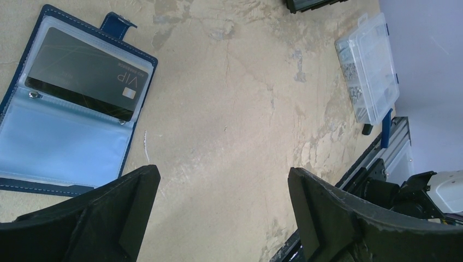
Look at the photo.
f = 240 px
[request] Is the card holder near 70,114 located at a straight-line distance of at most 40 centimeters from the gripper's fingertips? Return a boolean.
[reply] True
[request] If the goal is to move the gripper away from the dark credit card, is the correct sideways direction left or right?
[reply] Right
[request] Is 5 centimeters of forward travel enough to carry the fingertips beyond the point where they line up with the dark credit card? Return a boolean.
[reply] False
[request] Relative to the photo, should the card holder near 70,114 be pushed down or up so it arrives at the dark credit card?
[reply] Up
